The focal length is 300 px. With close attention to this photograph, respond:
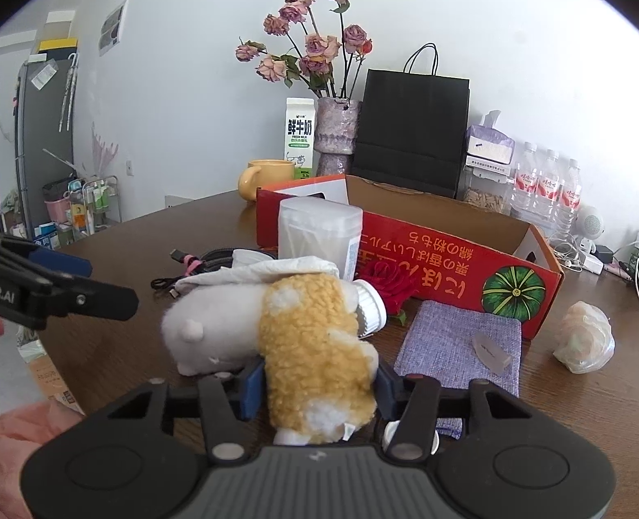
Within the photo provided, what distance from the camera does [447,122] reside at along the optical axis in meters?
0.581

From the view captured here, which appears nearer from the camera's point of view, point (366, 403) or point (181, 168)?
point (366, 403)

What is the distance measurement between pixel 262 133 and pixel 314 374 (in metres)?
0.983

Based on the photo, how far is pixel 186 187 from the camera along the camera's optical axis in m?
1.220

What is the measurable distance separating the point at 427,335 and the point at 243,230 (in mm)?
301

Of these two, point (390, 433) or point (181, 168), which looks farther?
point (181, 168)

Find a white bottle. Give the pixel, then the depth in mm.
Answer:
(370,308), 206 mm

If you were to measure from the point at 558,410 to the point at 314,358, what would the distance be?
0.638ft

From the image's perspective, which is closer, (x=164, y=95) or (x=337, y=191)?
(x=337, y=191)

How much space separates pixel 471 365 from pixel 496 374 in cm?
2.1

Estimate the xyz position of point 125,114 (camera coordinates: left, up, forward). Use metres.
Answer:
(1.080, 0.851, 1.321)

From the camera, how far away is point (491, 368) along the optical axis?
0.620 feet

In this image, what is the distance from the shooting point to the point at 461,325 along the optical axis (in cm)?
23.8

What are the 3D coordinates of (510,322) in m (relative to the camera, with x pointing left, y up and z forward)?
(-0.169, -0.051, 0.226)

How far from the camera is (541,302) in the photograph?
0.212m

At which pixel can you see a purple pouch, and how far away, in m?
(462, 347), 0.212 m

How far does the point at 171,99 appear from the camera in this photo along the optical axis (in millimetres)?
1115

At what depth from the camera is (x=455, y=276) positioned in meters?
0.251

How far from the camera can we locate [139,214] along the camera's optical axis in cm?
148.7

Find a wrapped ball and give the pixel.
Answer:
(584,339)
